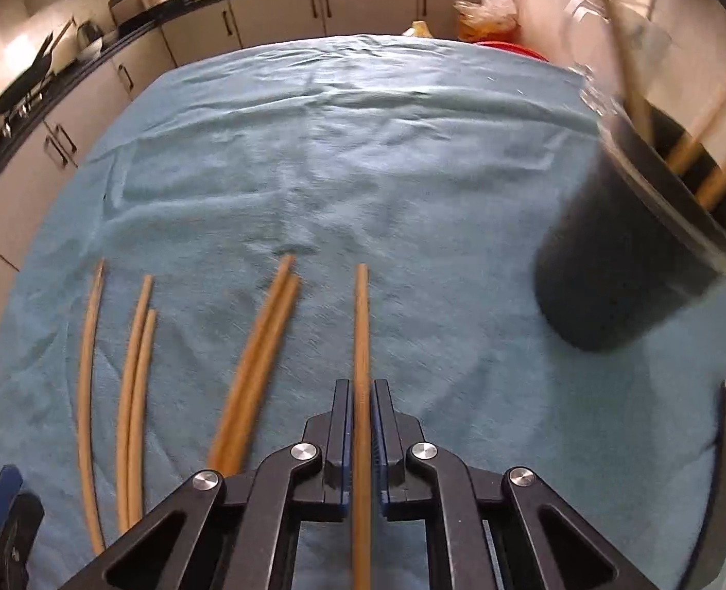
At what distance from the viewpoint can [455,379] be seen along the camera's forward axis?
0.127 metres

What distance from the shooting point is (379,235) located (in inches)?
6.35

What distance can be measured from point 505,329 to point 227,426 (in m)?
0.131

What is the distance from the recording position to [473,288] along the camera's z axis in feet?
0.480

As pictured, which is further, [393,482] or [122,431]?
[122,431]

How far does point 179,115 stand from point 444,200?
0.914 feet

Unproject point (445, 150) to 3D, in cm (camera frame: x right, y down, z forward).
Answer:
(5.5, -9.8, 19.2)

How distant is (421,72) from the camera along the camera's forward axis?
0.252 metres

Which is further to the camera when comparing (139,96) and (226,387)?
(139,96)

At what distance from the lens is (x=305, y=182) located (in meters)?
0.181

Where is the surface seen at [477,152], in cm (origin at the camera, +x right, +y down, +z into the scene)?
(7.8, -9.8, 19.1)

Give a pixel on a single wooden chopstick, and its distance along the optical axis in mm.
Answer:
(362, 322), 136 mm

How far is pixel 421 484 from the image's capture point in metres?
0.070

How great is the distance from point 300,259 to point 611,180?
0.141m

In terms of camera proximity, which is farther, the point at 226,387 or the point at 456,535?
the point at 226,387

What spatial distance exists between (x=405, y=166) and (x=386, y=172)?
1.4cm

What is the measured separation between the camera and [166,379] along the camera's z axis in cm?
13.0

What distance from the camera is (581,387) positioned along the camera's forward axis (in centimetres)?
12.0
